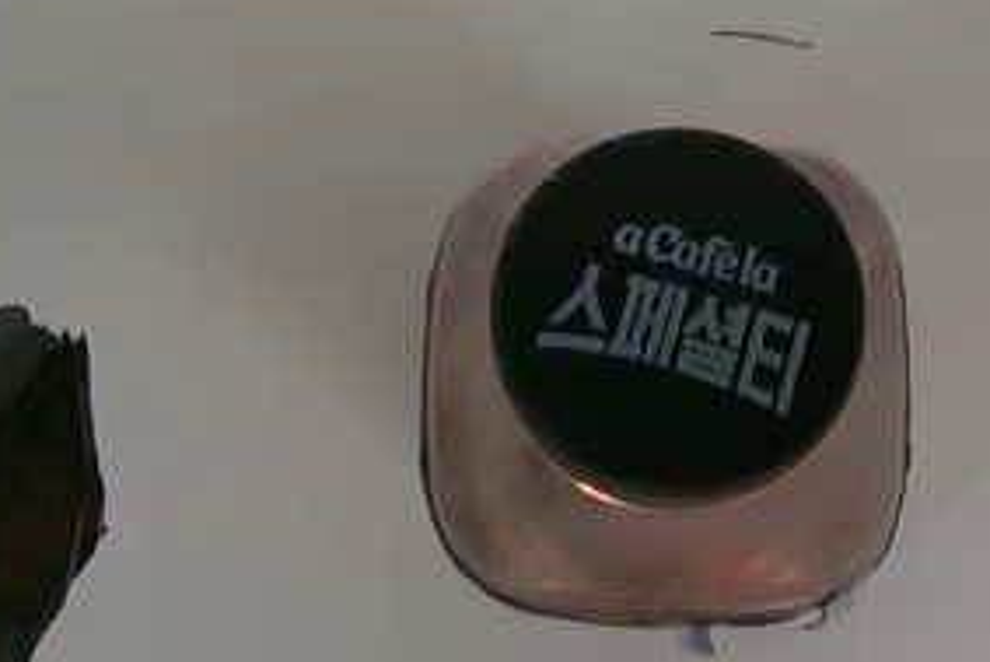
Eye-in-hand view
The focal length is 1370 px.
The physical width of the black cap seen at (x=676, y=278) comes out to 3.7 centimetres.
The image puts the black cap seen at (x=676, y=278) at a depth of 13.8 centimetres.
